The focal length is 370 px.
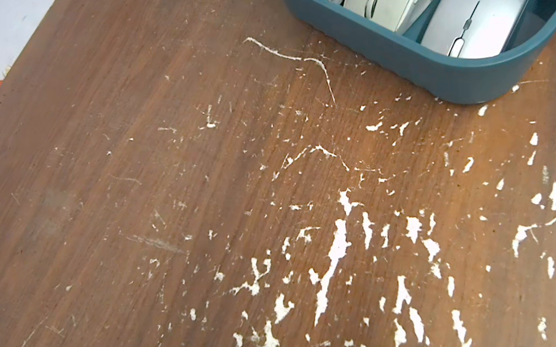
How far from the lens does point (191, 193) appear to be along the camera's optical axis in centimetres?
32.5

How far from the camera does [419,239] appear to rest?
238mm

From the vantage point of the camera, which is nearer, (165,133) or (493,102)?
(493,102)

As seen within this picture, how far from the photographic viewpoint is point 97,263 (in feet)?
1.111

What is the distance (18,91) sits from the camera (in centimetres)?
47.5

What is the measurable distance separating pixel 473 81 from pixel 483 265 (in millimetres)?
106

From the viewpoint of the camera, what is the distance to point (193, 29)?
397 mm

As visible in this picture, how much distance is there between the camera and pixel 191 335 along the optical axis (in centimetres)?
28.0

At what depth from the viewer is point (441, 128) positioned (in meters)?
0.258

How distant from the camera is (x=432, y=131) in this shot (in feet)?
0.851

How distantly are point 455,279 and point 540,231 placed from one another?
0.058m

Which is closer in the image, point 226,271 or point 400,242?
point 400,242

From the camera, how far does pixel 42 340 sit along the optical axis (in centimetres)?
33.3

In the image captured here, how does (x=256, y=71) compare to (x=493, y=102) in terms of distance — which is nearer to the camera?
(x=493, y=102)

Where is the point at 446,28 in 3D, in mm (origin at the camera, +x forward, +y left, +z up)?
(253, -122, 98)

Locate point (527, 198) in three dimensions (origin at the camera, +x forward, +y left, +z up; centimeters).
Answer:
(22.1, -15.9, -1.5)

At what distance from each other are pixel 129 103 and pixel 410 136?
0.924 feet

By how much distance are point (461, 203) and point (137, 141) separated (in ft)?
0.956

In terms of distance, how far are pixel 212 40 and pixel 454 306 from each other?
31.1cm

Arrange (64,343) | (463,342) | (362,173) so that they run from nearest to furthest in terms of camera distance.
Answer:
(463,342) < (362,173) < (64,343)

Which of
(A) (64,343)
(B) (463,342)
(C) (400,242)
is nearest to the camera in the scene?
(B) (463,342)

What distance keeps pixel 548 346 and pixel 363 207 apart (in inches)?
5.12

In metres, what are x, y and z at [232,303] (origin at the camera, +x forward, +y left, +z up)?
(0.276, 0.031, -0.088)
